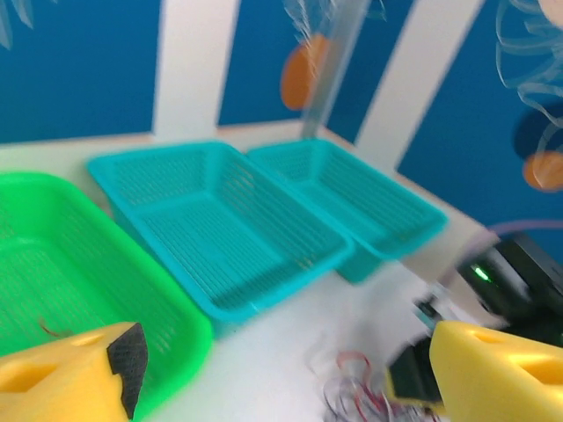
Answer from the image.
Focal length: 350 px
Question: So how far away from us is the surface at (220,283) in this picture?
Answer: 20.0 inches

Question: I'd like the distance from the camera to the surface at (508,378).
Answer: 2.5 inches

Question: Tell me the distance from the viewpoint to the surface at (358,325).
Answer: 20.5 inches

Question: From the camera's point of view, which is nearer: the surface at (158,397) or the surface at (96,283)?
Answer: the surface at (158,397)

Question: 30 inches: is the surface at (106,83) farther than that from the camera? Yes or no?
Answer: no

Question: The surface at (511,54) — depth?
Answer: 21.6 inches

